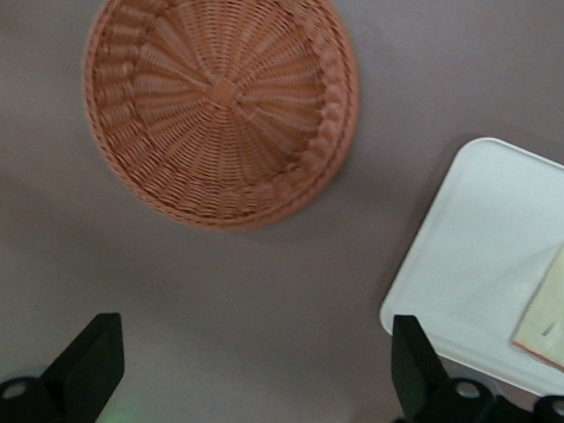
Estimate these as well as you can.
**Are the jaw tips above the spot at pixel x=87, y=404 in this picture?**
yes

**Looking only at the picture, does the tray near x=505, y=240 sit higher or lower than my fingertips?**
higher

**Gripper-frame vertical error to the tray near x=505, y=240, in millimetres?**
down by 84 mm

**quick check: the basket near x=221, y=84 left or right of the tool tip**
left

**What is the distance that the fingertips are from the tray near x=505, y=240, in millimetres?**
443 mm

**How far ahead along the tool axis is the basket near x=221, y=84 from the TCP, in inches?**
14.5 in

